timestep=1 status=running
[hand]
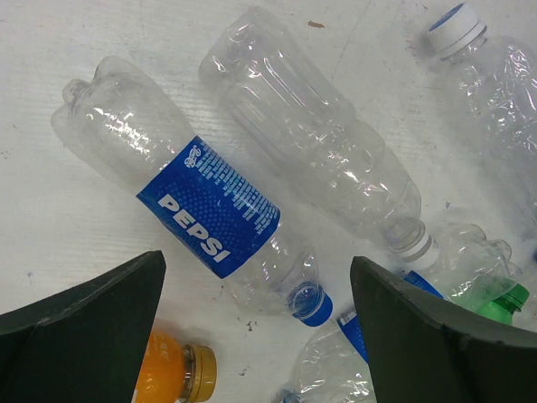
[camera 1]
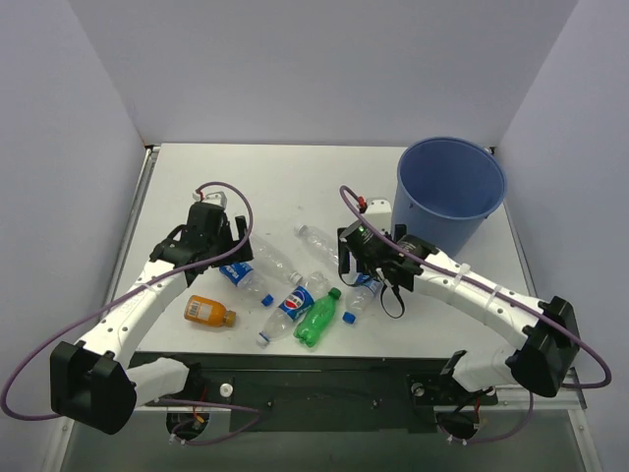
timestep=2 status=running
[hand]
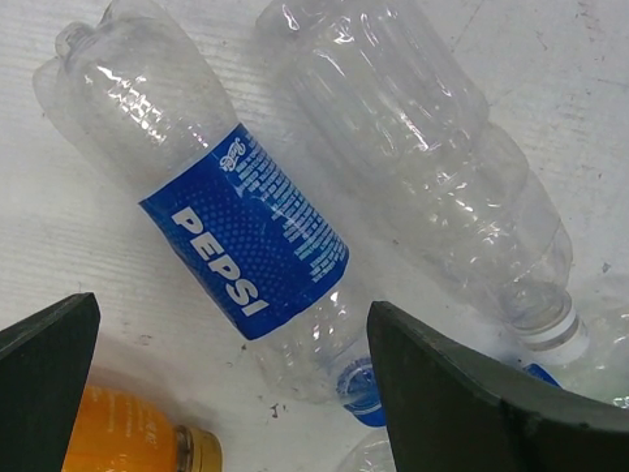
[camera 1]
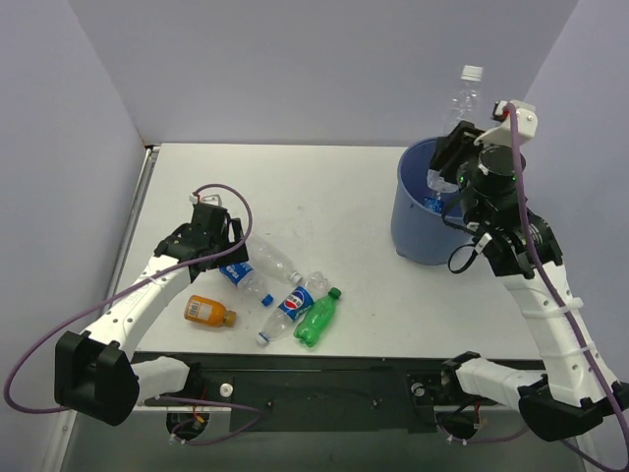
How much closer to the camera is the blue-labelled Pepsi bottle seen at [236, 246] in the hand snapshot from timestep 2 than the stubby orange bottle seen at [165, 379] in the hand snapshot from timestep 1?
3.2 centimetres.
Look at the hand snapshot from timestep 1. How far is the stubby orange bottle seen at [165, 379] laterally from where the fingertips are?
Left by 6.2 centimetres.
